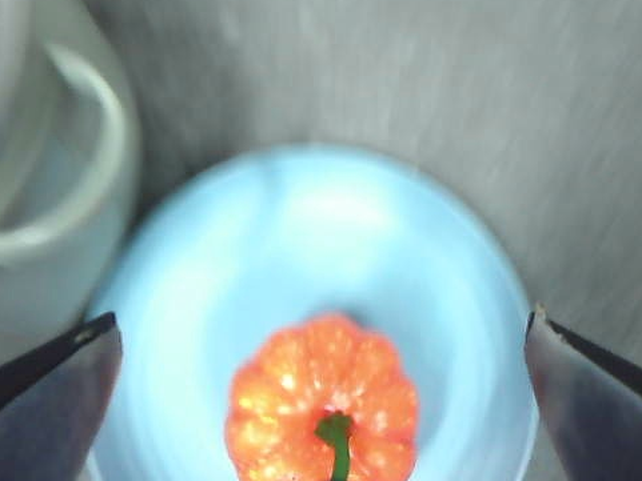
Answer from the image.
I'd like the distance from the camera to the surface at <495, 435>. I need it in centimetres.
27 centimetres
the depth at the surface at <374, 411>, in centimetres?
23 centimetres
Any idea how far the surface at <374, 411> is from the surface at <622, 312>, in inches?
6 inches
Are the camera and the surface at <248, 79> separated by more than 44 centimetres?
no
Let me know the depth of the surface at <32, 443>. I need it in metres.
0.10 metres
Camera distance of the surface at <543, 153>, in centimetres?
32 centimetres
